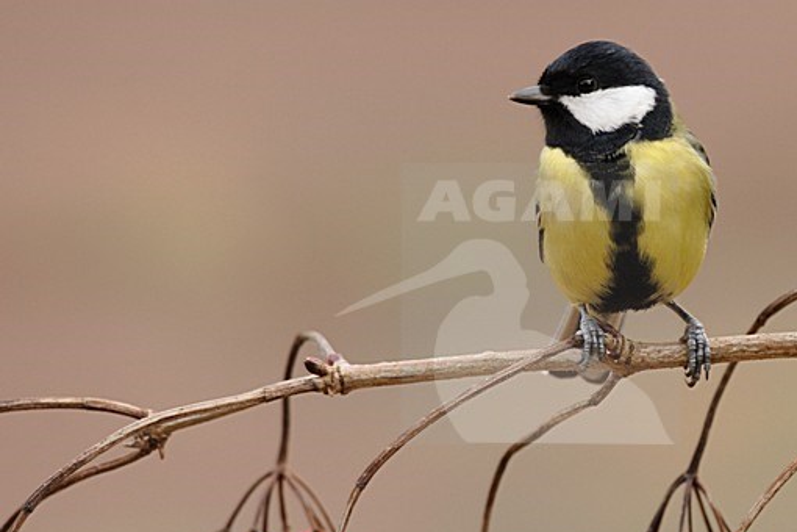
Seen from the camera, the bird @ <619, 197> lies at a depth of 63.3 centimetres.
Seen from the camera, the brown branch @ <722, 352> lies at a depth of 54.1 centimetres.
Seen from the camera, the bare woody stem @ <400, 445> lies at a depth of 50.9 centimetres.
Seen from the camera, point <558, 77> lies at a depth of 61.2 centimetres.
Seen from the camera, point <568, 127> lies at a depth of 62.5 centimetres.
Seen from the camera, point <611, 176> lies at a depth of 63.1 centimetres.
